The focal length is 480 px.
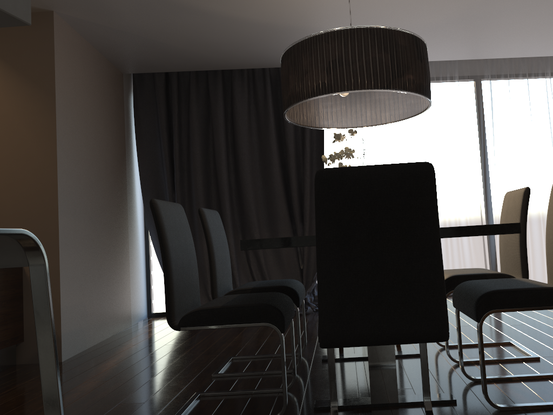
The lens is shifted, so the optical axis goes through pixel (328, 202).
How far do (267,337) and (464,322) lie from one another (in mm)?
1555

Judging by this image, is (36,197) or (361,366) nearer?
(361,366)

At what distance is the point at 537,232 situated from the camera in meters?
5.38

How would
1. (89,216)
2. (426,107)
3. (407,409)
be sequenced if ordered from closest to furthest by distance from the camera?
(407,409)
(426,107)
(89,216)

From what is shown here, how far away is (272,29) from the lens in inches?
157

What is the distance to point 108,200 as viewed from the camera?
4.24 metres

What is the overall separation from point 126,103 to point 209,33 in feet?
4.62

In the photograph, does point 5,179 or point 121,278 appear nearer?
point 5,179

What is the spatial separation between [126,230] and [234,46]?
6.70 ft

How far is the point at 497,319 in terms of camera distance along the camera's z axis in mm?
3839

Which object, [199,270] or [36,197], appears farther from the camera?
[199,270]

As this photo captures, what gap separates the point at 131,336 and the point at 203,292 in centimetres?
86

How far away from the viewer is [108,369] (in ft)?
9.80

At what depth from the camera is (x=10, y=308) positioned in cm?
318

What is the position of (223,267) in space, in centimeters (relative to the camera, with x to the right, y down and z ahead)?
(-64, 39, 287)

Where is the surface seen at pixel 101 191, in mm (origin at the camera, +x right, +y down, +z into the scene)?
(-1956, -96, 4086)

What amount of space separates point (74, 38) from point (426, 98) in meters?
2.95

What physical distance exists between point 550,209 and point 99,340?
351cm

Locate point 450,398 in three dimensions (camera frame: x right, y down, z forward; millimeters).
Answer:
(532, 856, 2078)

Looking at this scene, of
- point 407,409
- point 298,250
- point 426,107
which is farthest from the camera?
point 298,250

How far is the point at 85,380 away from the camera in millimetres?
2771

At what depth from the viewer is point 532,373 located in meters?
2.39

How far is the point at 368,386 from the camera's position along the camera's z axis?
7.71ft
